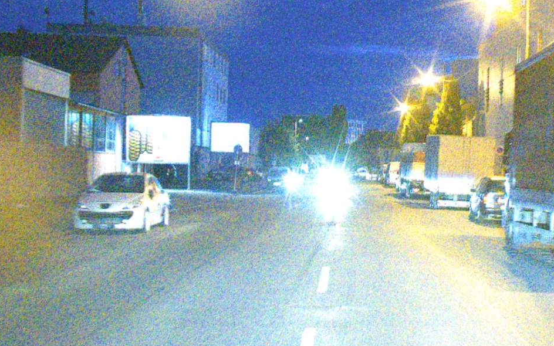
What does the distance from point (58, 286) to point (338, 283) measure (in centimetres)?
375

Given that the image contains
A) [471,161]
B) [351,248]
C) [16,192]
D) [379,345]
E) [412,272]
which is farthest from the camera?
[471,161]

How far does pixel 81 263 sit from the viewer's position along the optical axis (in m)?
16.3

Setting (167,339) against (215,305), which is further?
(215,305)

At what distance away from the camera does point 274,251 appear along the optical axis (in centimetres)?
1858

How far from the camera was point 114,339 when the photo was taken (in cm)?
863

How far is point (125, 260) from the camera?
1687cm

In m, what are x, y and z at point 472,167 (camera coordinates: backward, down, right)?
(-42.18, -0.24, 8.79)

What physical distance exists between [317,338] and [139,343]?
1.59 meters

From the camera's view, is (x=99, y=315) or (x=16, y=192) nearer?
(x=99, y=315)

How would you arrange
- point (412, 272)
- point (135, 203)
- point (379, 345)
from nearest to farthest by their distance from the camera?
1. point (379, 345)
2. point (412, 272)
3. point (135, 203)

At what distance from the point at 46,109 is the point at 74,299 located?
115ft

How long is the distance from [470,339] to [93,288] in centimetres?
574

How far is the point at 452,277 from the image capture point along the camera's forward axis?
14114mm

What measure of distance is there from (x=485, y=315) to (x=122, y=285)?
5287 mm

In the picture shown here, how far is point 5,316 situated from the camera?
33.7 ft

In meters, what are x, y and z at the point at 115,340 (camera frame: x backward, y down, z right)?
(-8.63, 1.42, -1.42)

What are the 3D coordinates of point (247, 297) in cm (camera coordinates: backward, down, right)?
(-1160, 144, -35)

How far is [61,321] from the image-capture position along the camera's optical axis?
988cm

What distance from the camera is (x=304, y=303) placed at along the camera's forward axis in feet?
36.0

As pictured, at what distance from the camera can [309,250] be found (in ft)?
60.9

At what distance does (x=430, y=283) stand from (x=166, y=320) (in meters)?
4.67

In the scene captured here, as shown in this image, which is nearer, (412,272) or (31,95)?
(412,272)
